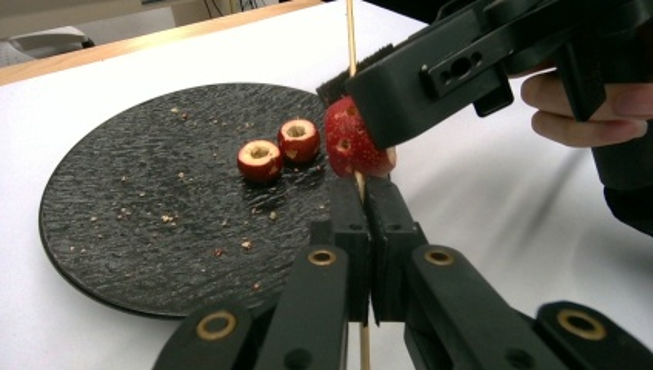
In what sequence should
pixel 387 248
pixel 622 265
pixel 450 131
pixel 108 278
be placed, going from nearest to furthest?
pixel 387 248 < pixel 108 278 < pixel 622 265 < pixel 450 131

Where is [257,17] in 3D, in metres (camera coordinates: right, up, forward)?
(-0.098, 0.239, 0.475)

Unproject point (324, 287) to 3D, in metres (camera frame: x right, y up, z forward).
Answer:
(0.000, -0.019, 0.063)

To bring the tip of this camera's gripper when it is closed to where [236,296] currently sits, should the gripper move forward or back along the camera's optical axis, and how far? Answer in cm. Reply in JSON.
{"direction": "forward", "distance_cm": 4.3}

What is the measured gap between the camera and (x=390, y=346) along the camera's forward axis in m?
0.164

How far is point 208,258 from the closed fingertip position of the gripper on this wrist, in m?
0.102

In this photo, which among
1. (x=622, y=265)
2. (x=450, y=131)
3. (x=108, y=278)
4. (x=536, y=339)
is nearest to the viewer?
(x=536, y=339)

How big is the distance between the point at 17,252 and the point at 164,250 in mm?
88

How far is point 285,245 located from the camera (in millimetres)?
187

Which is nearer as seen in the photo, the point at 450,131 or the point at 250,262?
the point at 250,262

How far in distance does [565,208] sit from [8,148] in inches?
16.18

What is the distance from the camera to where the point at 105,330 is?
161 millimetres

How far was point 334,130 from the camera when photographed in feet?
0.351

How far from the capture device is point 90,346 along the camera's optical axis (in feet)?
0.511

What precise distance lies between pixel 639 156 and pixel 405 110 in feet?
0.386

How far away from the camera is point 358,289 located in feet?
0.263

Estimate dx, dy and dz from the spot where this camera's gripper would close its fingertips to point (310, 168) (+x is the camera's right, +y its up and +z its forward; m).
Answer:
(-0.021, 0.019, 0.123)

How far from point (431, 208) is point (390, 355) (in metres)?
0.104

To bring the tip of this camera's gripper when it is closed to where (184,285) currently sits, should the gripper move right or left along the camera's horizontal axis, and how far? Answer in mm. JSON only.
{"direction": "left", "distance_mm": 78}

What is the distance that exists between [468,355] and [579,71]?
102 mm

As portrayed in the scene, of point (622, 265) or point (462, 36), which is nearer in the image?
point (462, 36)

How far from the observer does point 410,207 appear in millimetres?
231

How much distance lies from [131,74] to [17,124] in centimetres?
10.5

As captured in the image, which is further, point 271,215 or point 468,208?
point 468,208

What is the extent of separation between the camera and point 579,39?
0.103 metres

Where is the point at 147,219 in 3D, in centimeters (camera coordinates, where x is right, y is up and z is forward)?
(-10.5, -2.0, 19.4)

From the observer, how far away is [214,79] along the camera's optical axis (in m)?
0.337
